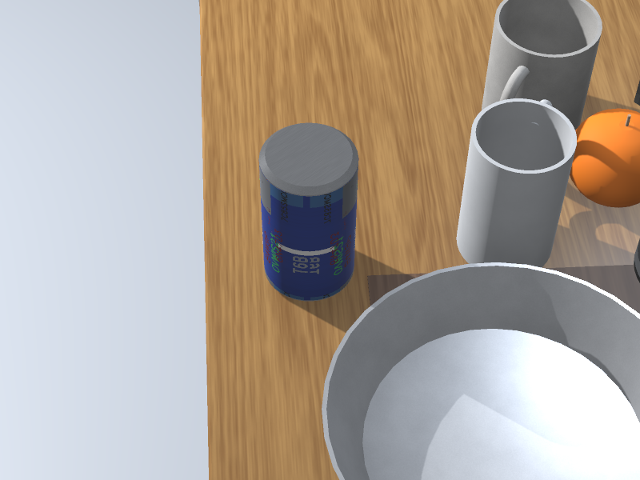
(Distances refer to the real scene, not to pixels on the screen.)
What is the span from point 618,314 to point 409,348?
5.63 inches

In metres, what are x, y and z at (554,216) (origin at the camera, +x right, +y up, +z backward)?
(0.164, 0.017, -0.865)

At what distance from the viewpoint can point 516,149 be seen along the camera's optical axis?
89.5 centimetres

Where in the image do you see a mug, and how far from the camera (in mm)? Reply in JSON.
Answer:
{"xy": [510, 197], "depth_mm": 835}

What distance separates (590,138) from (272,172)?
0.26 m

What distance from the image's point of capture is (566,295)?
2.786 feet

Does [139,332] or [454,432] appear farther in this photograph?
[139,332]

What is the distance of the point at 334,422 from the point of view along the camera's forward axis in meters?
0.78

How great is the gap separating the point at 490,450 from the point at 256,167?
0.994ft

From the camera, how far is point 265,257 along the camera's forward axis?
0.88 meters

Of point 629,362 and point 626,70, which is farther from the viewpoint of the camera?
point 626,70

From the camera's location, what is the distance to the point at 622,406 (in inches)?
32.61

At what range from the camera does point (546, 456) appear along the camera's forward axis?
0.80 m

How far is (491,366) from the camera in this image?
84.8 centimetres

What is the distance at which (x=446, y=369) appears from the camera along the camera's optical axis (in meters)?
0.85

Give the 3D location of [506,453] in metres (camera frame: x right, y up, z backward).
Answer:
(0.122, -0.139, -0.805)

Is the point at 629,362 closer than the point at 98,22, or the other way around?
the point at 629,362

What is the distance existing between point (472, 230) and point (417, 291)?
7.1cm
